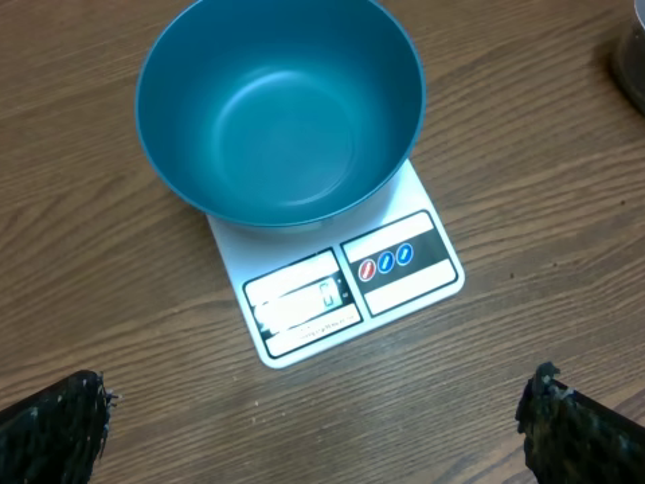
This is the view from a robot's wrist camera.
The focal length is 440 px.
> How far off is the flat white rectangular kitchen scale seen at (351, 291) from whoever took this picture in centimeters?
roughly 29.9 cm
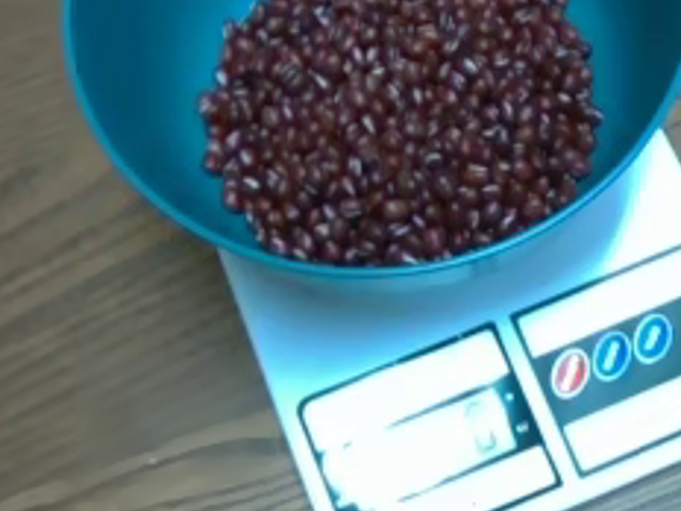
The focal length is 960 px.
> How far off is the white scale seen at (644, 350) from whoever took this picture in centimeters?
roughly 29.2 cm
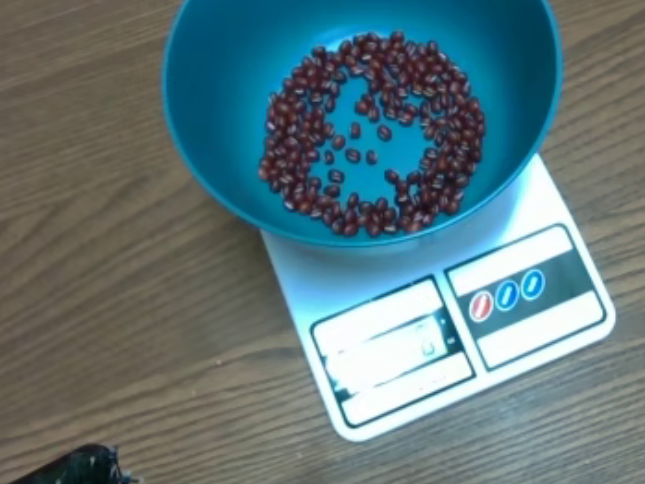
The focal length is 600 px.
> How far off is the spot at (477, 363) from whoever took this picture in centimeters?
roughly 28.7 cm
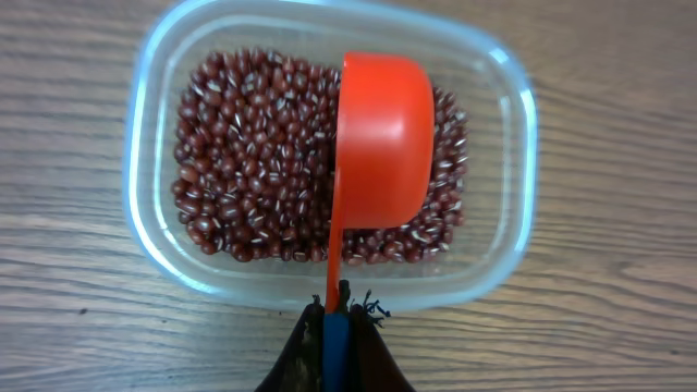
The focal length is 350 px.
> How far off is the spot at (318, 203) from whoever took this picture in centimeters?
roughly 16.3 cm
